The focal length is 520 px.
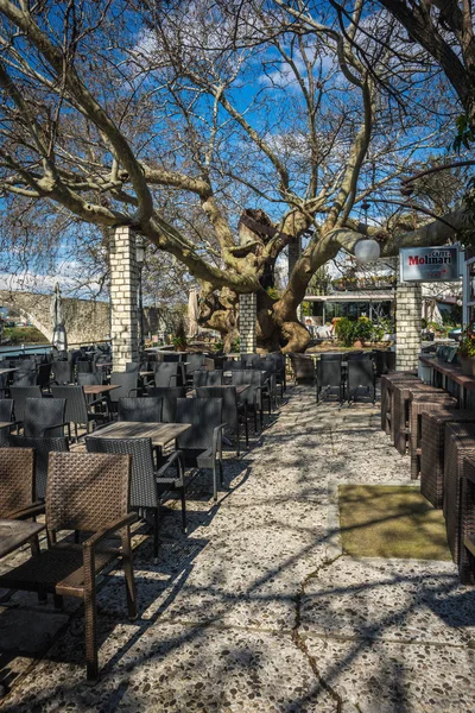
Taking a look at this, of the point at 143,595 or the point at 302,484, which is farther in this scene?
the point at 302,484

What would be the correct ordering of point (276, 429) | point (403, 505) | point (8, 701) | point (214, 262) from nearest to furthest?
point (8, 701), point (403, 505), point (276, 429), point (214, 262)

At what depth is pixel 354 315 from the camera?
40.2 m

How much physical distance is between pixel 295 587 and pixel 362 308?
38.5 metres

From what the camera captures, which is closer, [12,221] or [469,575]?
[469,575]

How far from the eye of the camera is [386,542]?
12.8 ft

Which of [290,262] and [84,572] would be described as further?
[290,262]

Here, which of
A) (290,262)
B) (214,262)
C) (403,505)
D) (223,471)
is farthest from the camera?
(214,262)

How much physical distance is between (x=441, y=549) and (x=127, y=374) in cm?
570

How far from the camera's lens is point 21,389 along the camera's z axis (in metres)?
6.84

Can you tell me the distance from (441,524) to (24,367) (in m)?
9.43

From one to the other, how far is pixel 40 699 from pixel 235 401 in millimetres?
4133

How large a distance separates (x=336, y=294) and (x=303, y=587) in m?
35.8

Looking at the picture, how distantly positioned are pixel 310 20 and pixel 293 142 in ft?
20.2

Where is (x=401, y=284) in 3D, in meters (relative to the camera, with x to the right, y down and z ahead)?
(3.67, -1.61, 11.70)

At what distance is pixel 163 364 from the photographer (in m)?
9.77

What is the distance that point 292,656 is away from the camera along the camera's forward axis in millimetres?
2590

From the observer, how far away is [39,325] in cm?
2372

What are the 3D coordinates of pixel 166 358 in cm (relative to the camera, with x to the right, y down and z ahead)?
(-185, 5, 1372)

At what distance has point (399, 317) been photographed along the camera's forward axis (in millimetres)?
11734

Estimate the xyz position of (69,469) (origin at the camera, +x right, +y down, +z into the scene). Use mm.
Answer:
(-971, 655, 3025)

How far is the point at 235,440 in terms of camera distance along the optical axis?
23.8ft

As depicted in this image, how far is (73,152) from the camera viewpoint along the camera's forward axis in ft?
40.0
